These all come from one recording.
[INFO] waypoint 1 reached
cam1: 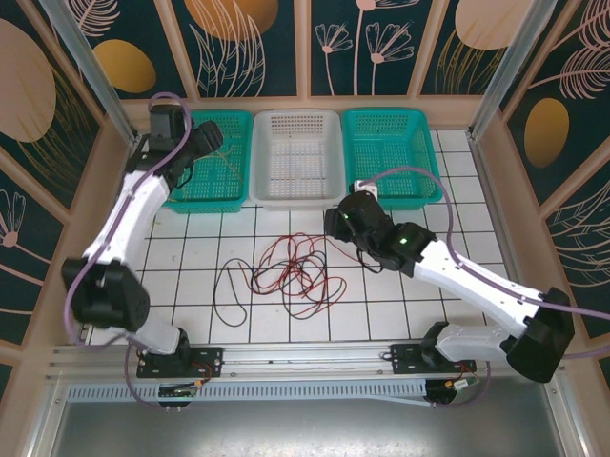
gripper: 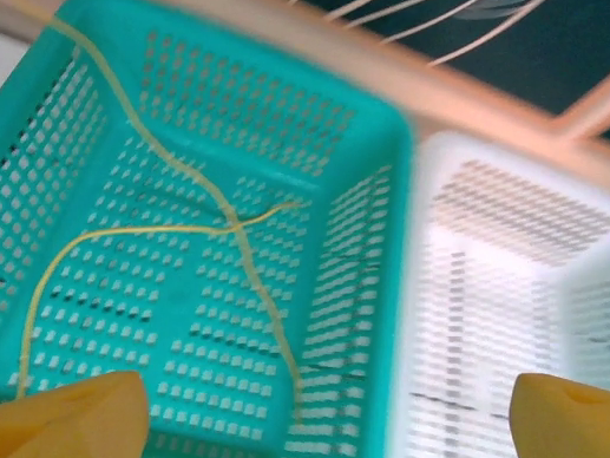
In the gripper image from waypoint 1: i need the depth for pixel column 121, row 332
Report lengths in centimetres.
33.1
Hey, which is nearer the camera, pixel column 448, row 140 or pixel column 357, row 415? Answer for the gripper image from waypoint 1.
pixel column 357, row 415
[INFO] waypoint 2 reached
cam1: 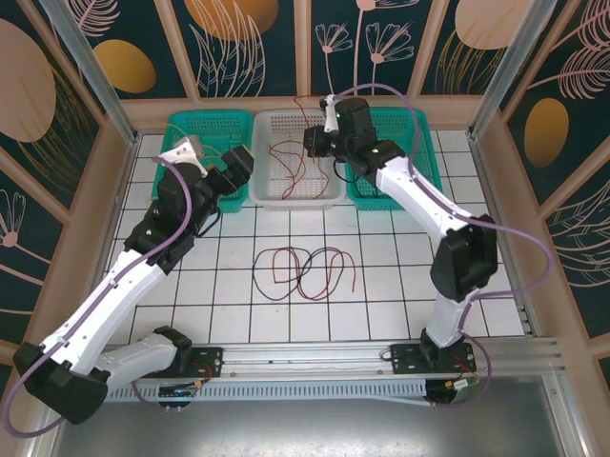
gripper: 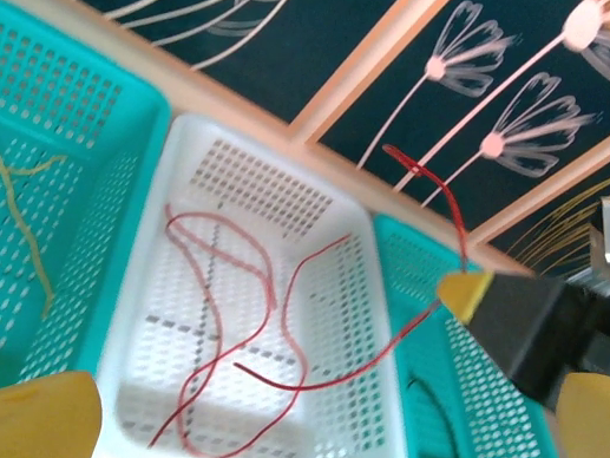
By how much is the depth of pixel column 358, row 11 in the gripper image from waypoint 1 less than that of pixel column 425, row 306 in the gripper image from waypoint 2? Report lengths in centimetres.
36.0
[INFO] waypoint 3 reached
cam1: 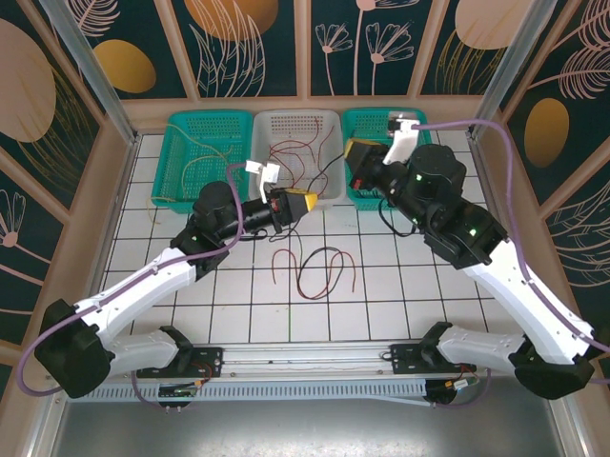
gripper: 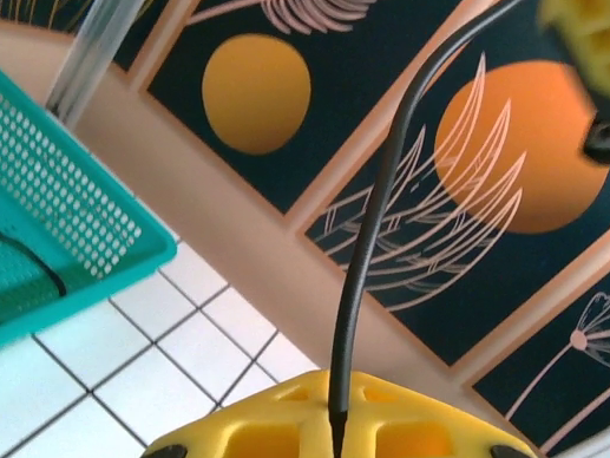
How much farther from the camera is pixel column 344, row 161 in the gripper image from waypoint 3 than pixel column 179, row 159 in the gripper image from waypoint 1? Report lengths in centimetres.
29.3
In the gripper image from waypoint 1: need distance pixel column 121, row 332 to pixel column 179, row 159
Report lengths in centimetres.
15.1
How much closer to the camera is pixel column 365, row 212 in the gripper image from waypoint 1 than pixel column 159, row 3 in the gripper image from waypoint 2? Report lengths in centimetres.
11.1
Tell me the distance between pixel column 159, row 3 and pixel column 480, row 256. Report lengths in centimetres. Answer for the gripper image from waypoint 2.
60.9
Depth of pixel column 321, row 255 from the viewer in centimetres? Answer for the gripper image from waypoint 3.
73.9
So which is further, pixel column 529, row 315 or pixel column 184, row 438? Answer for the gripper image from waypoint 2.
pixel column 184, row 438
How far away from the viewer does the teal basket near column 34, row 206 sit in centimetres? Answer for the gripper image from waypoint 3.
53.6
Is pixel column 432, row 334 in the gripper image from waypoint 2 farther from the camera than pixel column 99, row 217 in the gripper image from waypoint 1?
Yes
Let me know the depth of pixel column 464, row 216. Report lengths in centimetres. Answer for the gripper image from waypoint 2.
71.0
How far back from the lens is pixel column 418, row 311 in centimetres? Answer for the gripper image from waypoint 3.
71.2
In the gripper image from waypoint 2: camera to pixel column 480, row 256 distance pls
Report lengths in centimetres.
78.3
